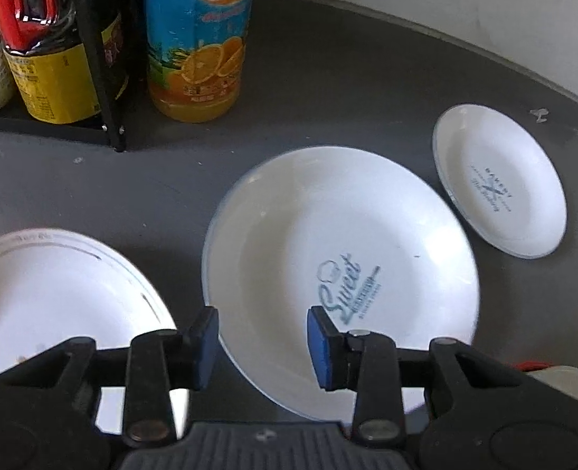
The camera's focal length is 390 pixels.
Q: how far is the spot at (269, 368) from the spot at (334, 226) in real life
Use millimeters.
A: They're about 124mm apart.
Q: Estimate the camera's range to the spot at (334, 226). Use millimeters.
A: The depth is 310mm.
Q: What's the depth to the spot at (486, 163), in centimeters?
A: Depth: 38.0cm.
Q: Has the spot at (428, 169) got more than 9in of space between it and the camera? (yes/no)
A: Yes.
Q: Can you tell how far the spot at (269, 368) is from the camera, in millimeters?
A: Looks like 243mm.
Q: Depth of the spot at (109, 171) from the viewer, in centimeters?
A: Depth: 29.9cm.
